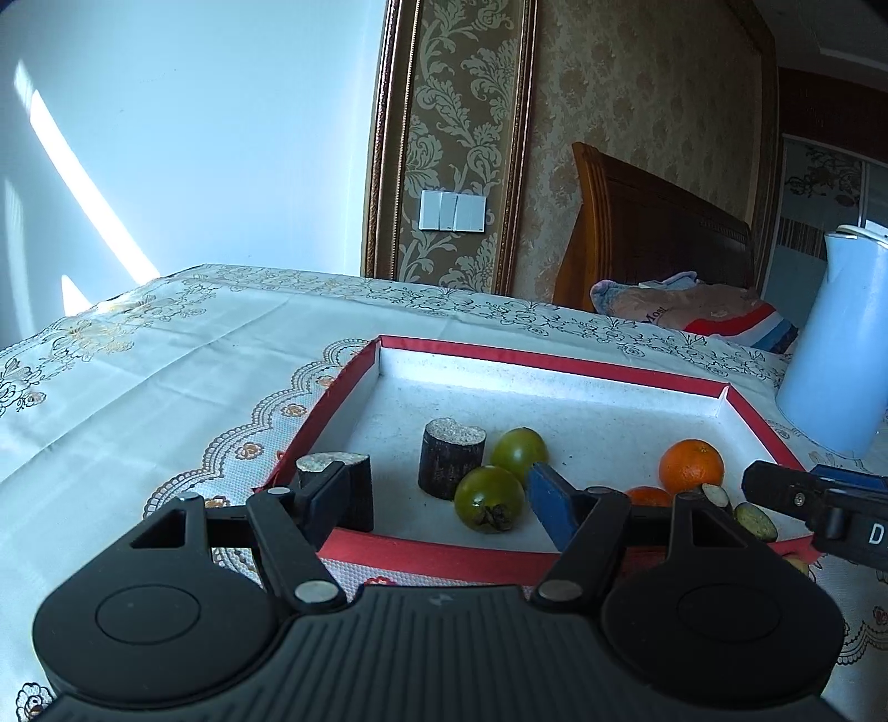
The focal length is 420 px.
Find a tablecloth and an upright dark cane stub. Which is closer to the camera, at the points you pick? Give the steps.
Tablecloth: at (139, 389), depth ≈ 26.9 cm
Upright dark cane stub: at (451, 457), depth ≈ 20.8 cm
Depths: 20.8 < 26.9
Closer: upright dark cane stub
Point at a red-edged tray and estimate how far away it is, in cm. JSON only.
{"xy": [439, 556], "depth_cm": 15.3}
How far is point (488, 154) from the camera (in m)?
0.881
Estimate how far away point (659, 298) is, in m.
1.036
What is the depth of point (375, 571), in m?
0.169
